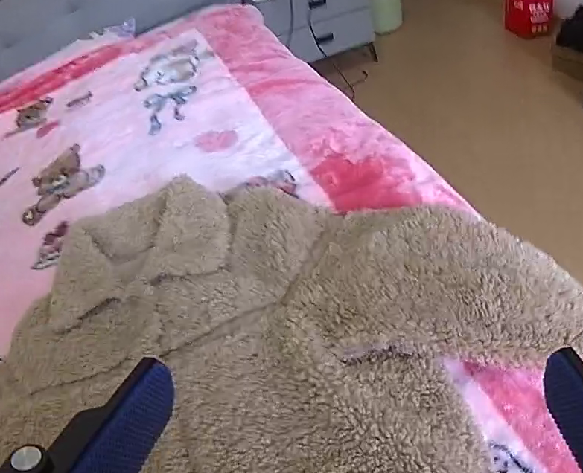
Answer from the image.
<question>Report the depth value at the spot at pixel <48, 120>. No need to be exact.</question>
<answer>114 cm</answer>
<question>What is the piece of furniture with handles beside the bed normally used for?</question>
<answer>It is normally used for storing things in its drawers.</answer>
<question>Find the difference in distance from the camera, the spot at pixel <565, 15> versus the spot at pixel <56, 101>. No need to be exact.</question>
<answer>49 cm</answer>
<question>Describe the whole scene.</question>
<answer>A fluffy tan coat with a collar is laid out on a bed covered with a pink and white blanket decorated with teddy bears. Beyond the bed there is a grey drawer unit, a brown floor and a red object near the top right corner. Two dark blue gripper fingers show at the bottom of the view.</answer>
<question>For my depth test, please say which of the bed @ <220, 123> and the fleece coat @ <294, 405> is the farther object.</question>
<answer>the bed</answer>
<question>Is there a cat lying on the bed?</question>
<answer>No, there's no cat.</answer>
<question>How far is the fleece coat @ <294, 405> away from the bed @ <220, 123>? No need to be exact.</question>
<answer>61 cm</answer>
